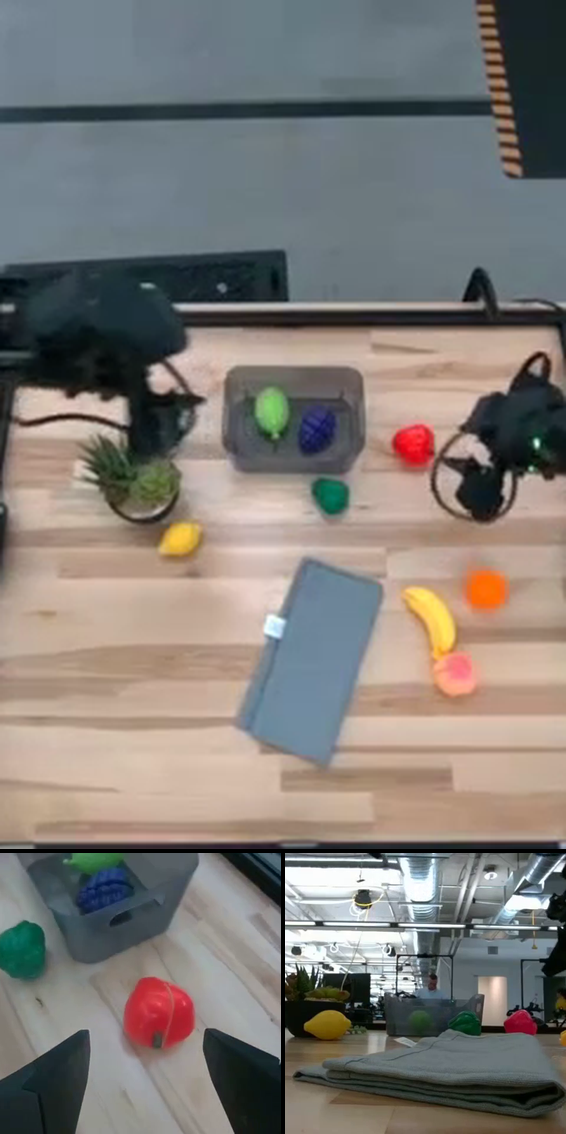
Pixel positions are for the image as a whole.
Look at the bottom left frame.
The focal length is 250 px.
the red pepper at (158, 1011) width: 0.06 metres.
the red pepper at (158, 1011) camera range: 0.19 metres.
